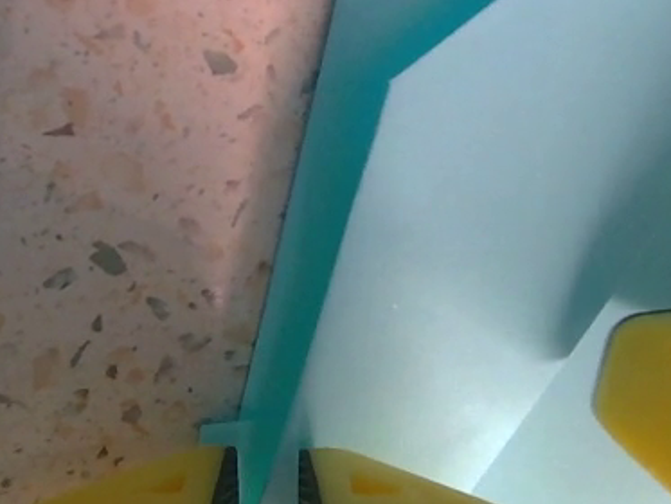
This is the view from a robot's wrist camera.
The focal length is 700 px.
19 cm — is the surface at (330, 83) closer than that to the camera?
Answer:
Yes.
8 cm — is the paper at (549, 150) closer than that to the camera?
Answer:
No.
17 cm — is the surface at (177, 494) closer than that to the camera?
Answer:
Yes.
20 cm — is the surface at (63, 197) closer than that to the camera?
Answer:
Yes.
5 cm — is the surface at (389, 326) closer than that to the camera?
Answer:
No.
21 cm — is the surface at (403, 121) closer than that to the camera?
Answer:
Yes.
